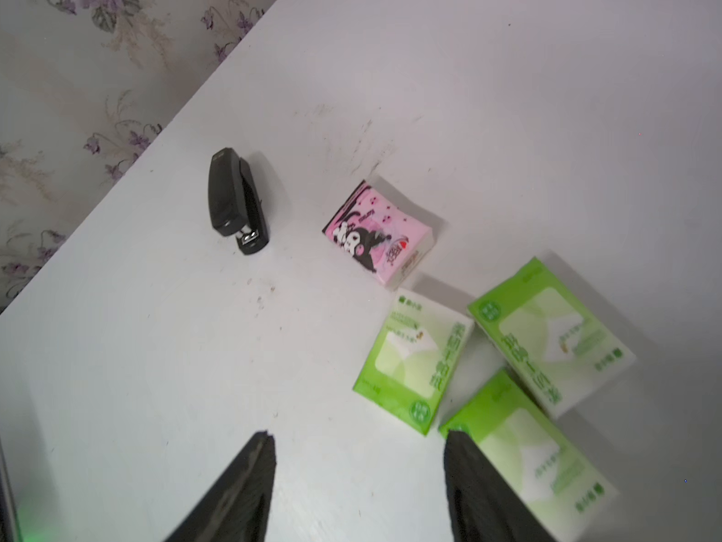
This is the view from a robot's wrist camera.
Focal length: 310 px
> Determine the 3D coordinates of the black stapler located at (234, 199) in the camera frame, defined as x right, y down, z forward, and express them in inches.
(-4.0, -2.3, 10.4)
